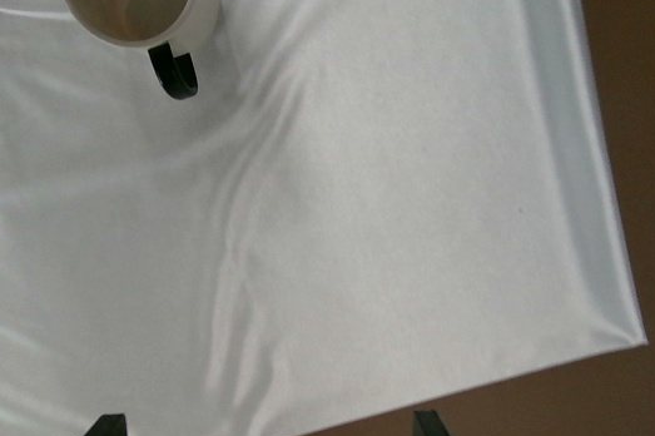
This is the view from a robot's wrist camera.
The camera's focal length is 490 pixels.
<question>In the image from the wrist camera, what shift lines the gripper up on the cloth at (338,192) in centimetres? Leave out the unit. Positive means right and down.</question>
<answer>4.4, -7.3</answer>
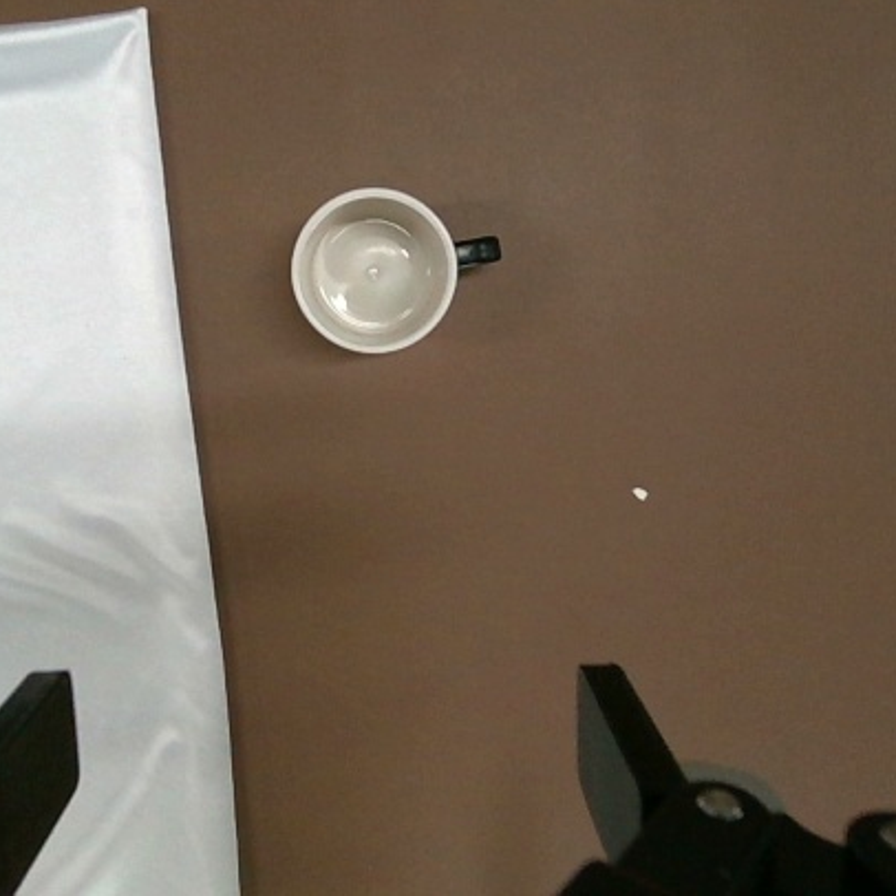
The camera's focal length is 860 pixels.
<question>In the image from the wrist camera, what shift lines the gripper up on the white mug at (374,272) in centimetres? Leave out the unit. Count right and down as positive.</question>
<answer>0.8, -7.7</answer>
